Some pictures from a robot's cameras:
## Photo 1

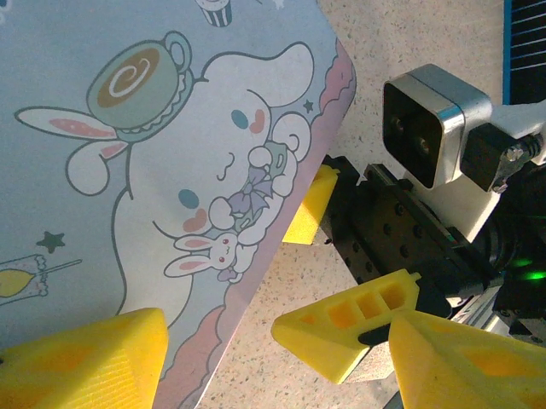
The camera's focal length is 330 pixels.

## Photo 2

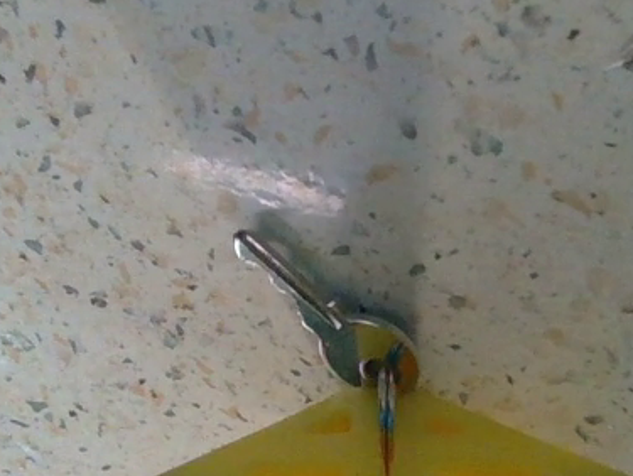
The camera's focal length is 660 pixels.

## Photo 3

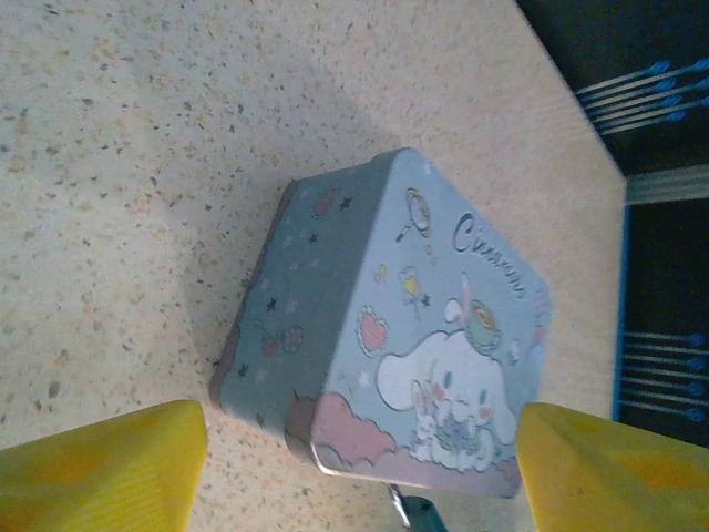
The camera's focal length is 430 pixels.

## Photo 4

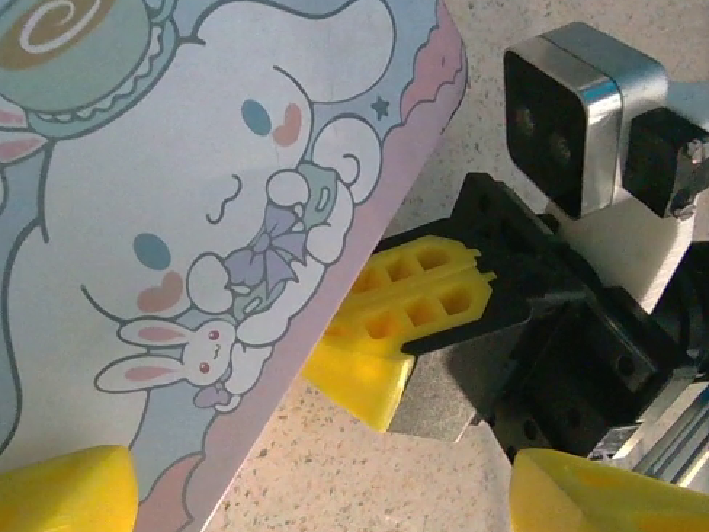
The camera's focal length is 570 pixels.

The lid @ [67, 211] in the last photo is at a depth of 8.6 centimetres.
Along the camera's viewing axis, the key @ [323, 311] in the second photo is 8.9 centimetres out.
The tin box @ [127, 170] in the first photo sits 9.6 centimetres from the camera.
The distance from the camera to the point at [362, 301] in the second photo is 8.8 centimetres.
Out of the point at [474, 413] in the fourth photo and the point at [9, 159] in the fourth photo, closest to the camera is the point at [9, 159] in the fourth photo.
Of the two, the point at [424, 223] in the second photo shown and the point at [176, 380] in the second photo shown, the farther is the point at [176, 380] in the second photo shown.
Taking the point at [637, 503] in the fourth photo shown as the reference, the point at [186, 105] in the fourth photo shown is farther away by 2.6 centimetres.
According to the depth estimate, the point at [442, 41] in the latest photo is 14.7 centimetres from the camera.
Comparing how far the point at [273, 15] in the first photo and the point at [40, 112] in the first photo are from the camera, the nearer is the point at [40, 112] in the first photo.
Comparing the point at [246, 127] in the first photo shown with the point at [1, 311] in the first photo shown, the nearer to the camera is the point at [1, 311] in the first photo shown.
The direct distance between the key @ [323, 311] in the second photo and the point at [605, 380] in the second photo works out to 3.7 centimetres.
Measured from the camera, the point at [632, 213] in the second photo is 7.0 centimetres away.
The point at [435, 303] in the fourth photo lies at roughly 17.3 centimetres from the camera.
